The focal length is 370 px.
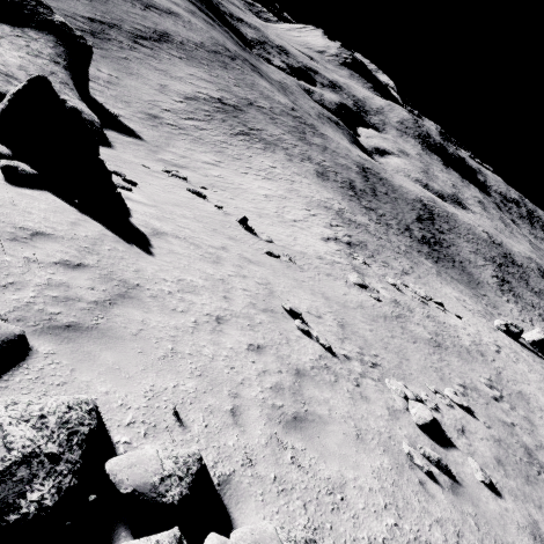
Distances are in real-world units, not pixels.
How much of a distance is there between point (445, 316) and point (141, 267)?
24023 mm

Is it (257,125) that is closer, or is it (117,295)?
(117,295)

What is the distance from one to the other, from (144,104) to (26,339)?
41318mm

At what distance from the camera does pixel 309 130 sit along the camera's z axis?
70.1m

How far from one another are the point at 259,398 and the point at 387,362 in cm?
761

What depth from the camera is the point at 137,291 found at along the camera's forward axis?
24.9 feet

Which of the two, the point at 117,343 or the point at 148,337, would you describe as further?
the point at 148,337

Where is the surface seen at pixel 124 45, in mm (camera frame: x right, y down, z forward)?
(-20715, -31889, 50353)

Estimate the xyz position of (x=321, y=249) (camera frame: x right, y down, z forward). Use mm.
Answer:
(3319, -1589, 24965)

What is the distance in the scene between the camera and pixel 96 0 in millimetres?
57219

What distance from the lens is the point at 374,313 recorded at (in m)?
17.9

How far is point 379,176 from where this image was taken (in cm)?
7581

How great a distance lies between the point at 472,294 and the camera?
182ft

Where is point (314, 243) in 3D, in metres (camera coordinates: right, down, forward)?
(2.92, -2.03, 25.55)

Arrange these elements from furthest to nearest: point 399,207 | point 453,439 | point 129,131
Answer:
point 399,207, point 129,131, point 453,439

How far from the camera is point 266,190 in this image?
33.5m

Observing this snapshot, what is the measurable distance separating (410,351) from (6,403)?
48.0 feet

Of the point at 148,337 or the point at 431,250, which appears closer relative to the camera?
the point at 148,337

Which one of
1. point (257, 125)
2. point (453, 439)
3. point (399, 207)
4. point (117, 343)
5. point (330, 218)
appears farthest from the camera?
point (399, 207)

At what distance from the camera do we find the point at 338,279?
788 inches

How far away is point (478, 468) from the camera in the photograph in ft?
30.8

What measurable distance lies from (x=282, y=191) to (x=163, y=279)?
93.9ft

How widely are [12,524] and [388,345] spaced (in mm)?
13531
